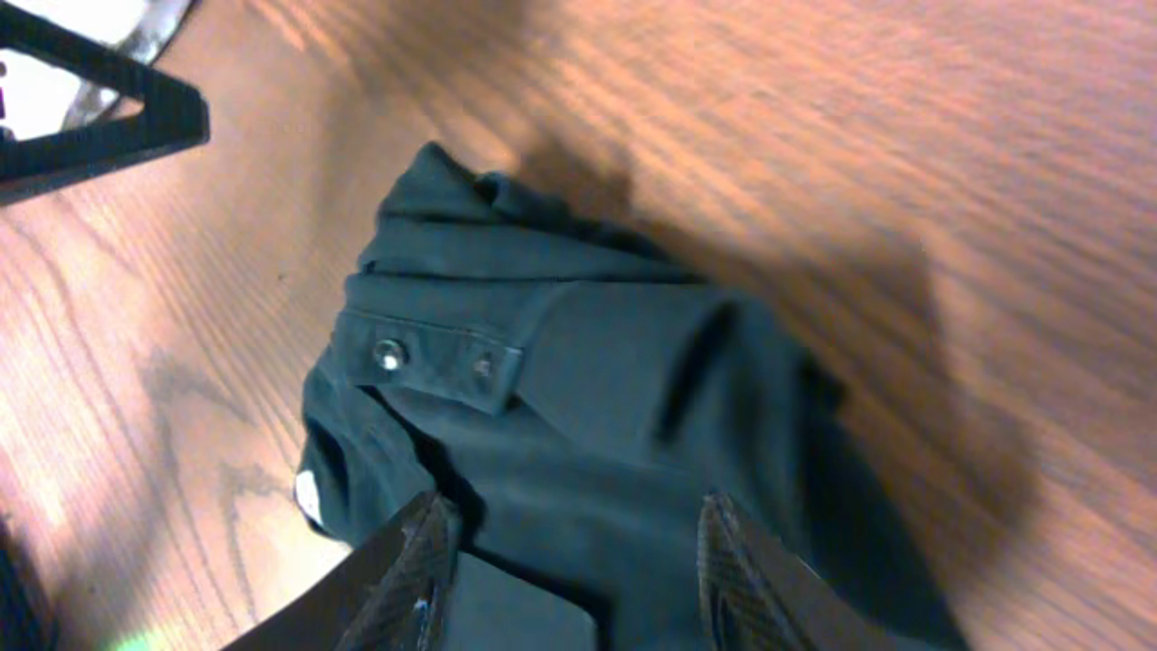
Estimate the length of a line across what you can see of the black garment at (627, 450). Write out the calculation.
Actual size ≈ 21.3 cm
Edge pixels: (338, 320), (933, 587)
Apparent size = √((933 - 338)² + (587 - 320)²) = 652 px
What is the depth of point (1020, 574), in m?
0.175
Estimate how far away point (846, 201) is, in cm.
21.2
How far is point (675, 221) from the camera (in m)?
0.237
